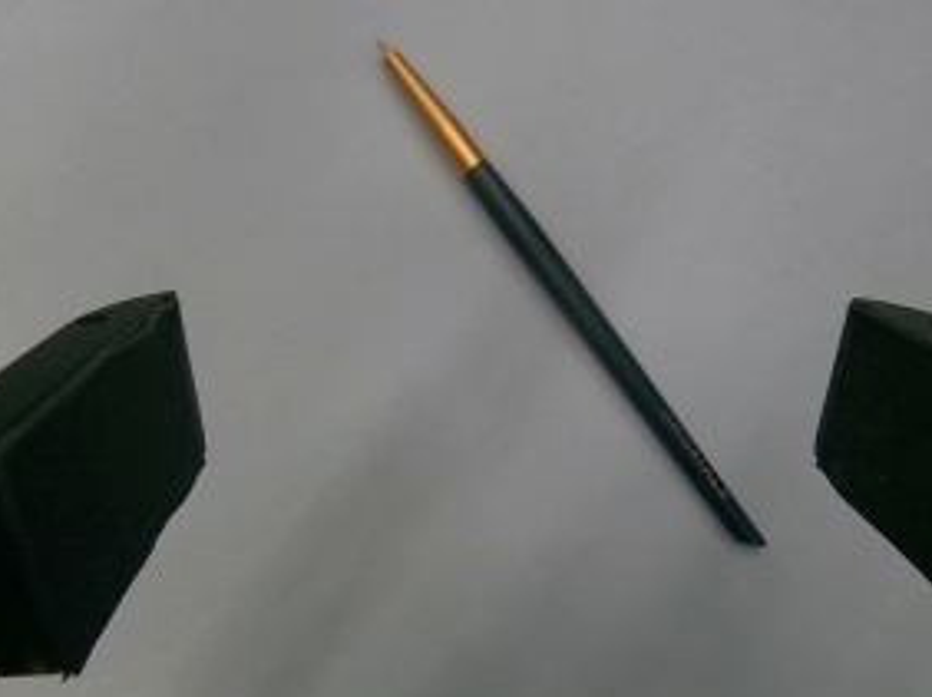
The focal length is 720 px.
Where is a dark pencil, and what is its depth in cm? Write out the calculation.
Position in the image: (596, 315)
Edges: (381, 45), (757, 543)
Size in pixels = sqrt((757 - 381)^2 + (543 - 45)^2) = 624 px
Real size ≈ 14.7 cm
Distance from the camera = focal length * real size / size in pixels = 720 * 14.7 / 624 = 17.0 cm
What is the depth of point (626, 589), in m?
0.162
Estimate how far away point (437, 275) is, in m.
0.169
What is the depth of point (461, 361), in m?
0.167
